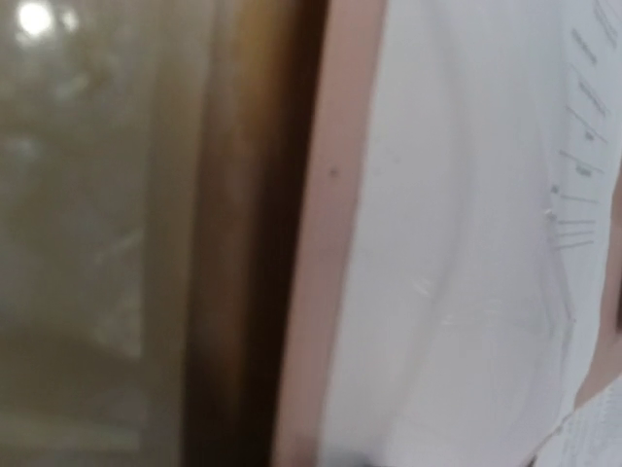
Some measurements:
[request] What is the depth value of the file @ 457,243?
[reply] Approximately 12.8 centimetres.
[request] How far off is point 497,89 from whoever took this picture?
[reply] That's 13.1 centimetres.
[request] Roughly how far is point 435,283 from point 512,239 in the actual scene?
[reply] 4.4 centimetres
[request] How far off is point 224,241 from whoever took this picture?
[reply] 8.1 centimetres, roughly.
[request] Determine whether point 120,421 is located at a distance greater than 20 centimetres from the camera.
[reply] no
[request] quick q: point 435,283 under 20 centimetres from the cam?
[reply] yes
